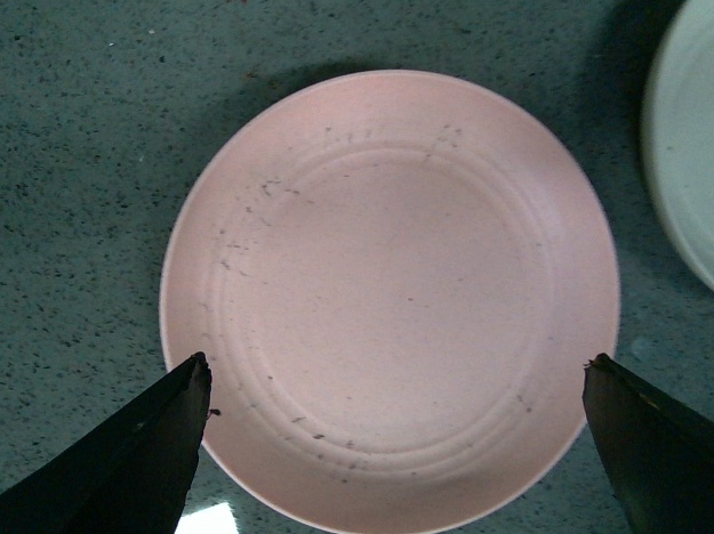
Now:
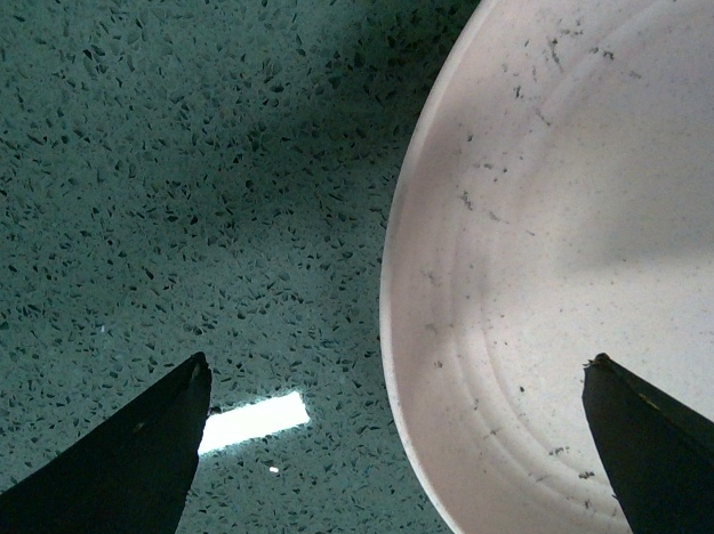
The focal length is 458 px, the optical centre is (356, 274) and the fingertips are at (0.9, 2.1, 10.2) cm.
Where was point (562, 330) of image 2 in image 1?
[289, 339]
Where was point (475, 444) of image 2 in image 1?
[240, 412]
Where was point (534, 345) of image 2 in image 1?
[274, 348]
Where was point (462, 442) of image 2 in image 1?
[228, 408]
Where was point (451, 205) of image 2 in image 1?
[215, 266]
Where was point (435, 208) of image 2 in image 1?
[204, 266]
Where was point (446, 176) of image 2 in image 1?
[210, 251]
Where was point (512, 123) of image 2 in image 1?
[247, 224]
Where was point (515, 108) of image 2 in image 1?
[248, 217]
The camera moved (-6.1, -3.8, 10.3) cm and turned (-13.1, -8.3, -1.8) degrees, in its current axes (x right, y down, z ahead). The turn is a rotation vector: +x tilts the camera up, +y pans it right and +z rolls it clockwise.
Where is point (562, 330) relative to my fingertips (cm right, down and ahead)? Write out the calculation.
Match in image 1: (289, 339)
Lens distortion: small
With the camera's turn undone = (289, 339) rotated by (13.1, 8.3, 1.8) degrees = (356, 232)
Parallax in x = 356 - 562 = -206 px
Pixels from centre = 356 - 356 = 0 px
Depth = (focal length * move right - pixels from centre * move ahead) / parallax = (458 * (-6.1) - 0 * 10.3) / (-206) = (-2793.8 - 0) / (-206) = -2793.8 / (-206) = 13.6 cm
Right of the camera = (x - centre x) * depth / focal length = (562 - 356) * 13.6 / 458 = 6.1 cm
Down from the camera = (y - centre y) * depth / focal length = (330 - 274) * 13.6 / 458 = 1.7 cm
Offset = (right, down, depth) - fingertips = (6.1, 1.7, 13.6) - (0.9, 2.1, 10.2) = (5.2, -0.4, 3.4) cm
Between the fingers? no
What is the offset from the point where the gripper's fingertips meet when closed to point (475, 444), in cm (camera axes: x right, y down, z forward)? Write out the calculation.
Match in image 1: (240, 412)
Lens distortion: small
With the camera's turn undone = (240, 412) rotated by (13.1, 8.3, 1.8) degrees = (310, 299)
Parallax in x = 310 - 475 = -165 px
Pixels from centre = 310 - 356 = -46 px
Depth = (focal length * move right - pixels from centre * move ahead) / parallax = (458 * (-6.1) - (-46) * 10.3) / (-165) = (-2793.8 - (-473.8)) / (-165) = -2320 / (-165) = 14.1 cm
Right of the camera = (x - centre x) * depth / focal length = (475 - 356) * 14.1 / 458 = 3.7 cm
Down from the camera = (y - centre y) * depth / focal length = (444 - 274) * 14.1 / 458 = 5.2 cm
Offset = (right, down, depth) - fingertips = (3.7, 5.2, 14.1) - (0.9, 2.1, 10.2) = (2.8, 3.1, 3.9) cm
Between the fingers? no
